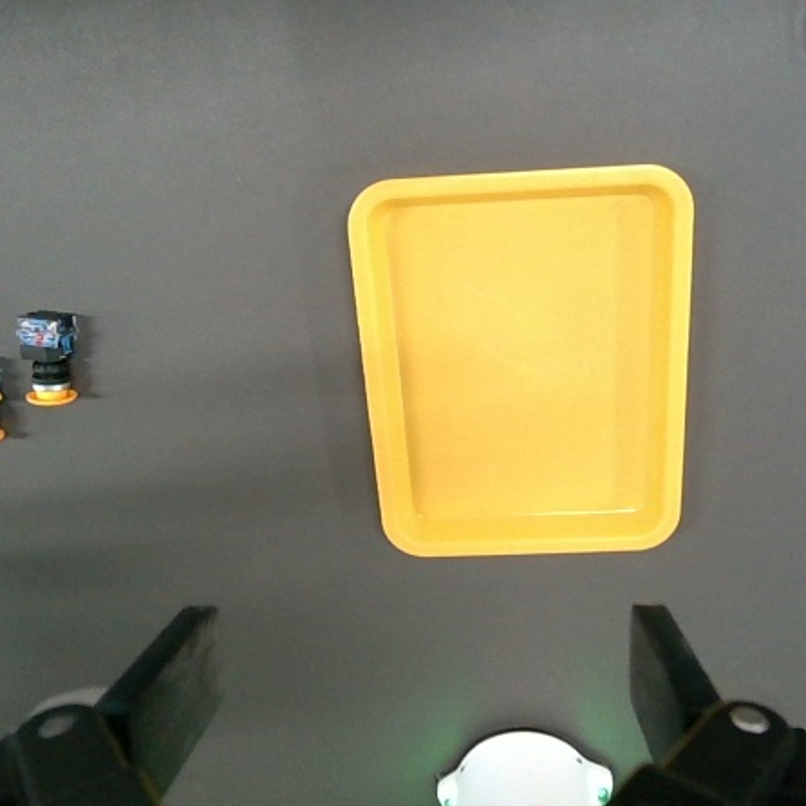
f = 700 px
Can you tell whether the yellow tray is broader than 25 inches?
Nope
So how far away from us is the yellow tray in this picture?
Approx. 23.0 inches
